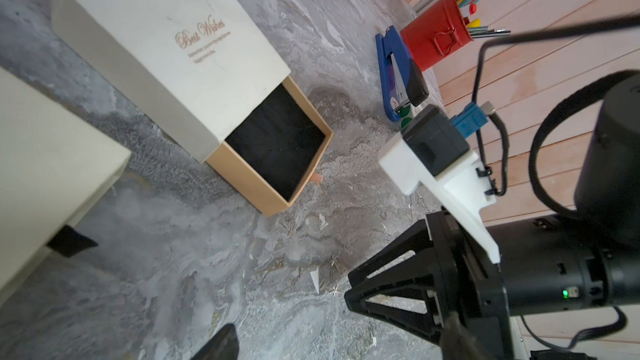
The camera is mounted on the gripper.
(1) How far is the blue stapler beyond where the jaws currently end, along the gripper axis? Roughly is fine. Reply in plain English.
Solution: 0.34m in the pointing direction.
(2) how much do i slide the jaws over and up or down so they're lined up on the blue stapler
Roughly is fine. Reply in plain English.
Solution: 0.10m right and 0.05m up to line up with the blue stapler.
